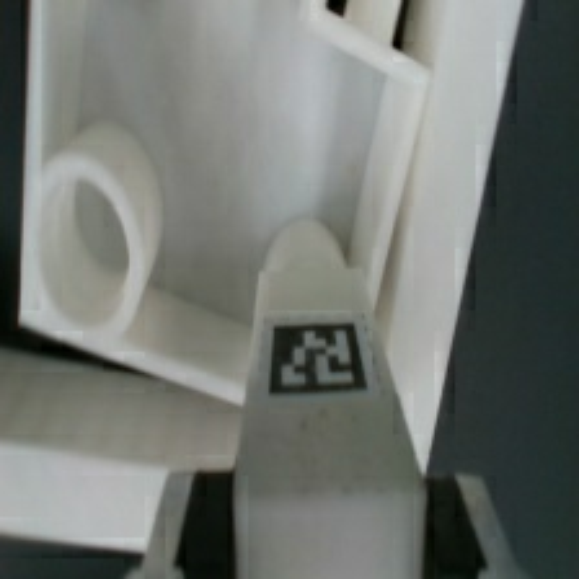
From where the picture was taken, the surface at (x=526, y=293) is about 162 mm away.
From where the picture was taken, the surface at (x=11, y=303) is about 147 mm away.
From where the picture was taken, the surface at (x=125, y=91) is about 133 mm away.
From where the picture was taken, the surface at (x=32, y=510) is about 134 mm away.
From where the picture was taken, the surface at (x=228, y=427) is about 153 mm away.
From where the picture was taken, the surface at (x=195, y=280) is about 149 mm away.
